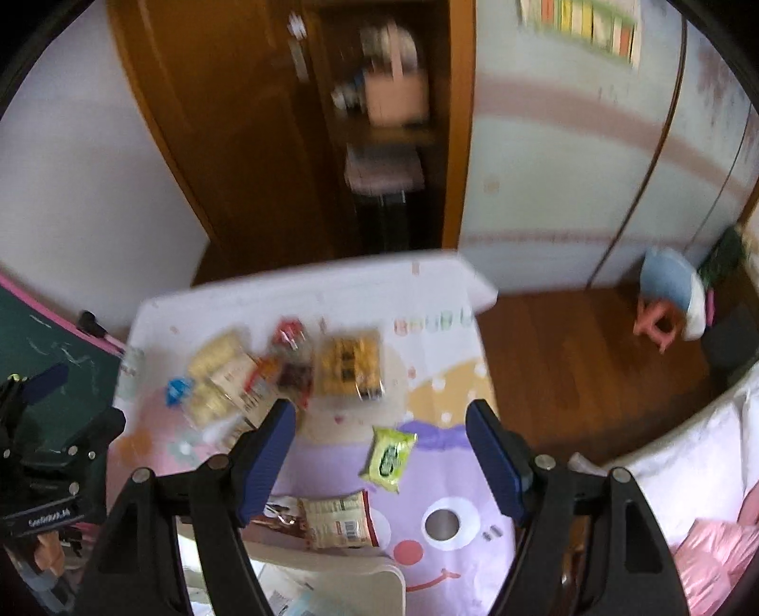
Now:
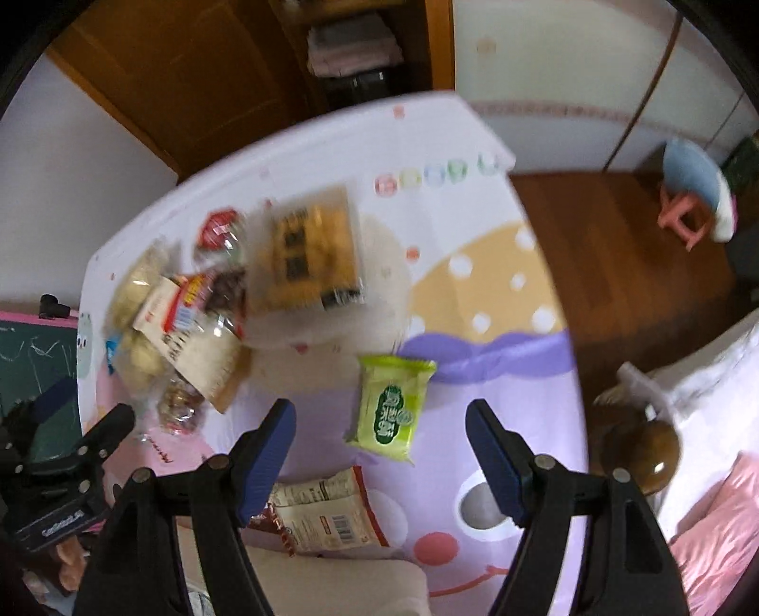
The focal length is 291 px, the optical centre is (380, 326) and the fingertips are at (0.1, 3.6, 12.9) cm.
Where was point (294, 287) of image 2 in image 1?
[345, 385]
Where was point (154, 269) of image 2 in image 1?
[237, 346]
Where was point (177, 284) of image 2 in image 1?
[254, 361]
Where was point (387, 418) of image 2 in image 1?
[387, 462]
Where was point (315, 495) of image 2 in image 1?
[336, 506]
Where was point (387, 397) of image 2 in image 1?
[388, 451]
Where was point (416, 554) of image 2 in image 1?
[395, 555]
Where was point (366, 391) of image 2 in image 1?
[377, 447]
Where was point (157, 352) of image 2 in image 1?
[230, 402]
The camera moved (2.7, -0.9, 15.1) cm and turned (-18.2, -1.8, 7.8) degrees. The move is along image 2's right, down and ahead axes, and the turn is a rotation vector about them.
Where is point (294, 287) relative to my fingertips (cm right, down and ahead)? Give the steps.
In image 1: (345, 385)
Lens distortion: small
With the camera's turn undone = (345, 385) rotated by (18.2, 1.8, -7.8) degrees = (357, 295)
Parallax in x = 357 - 294 = 63 px
Pixels from centre = 357 - 380 = -23 px
Depth = (focal length * move right - pixels from centre * move ahead) / parallax = (291 * 2.7 - (-23) * 15.1) / 63 = (785.7 - (-347.3)) / 63 = 1133 / 63 = 18.0 cm
Right of the camera ~ -5.5 cm
Down from the camera ~ -2.4 cm
Offset = (right, down, depth) - fingertips = (-5.5, -2.4, 18.0) - (0.1, 3.6, 12.9) = (-5.6, -6.0, 5.1) cm
Would the fingertips close on that exact spot? no
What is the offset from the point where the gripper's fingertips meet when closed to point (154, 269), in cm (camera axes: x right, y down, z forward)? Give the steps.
In image 1: (237, 346)
Lens distortion: too large to triangulate
Depth ~ 20.2 cm
Right of the camera ~ -20.6 cm
Down from the camera ~ -5.1 cm
Offset = (right, down, depth) - fingertips = (-20.6, -5.1, 20.2) - (0.1, 3.6, 12.9) = (-20.7, -8.7, 7.3) cm
Would the fingertips close on that exact spot? no
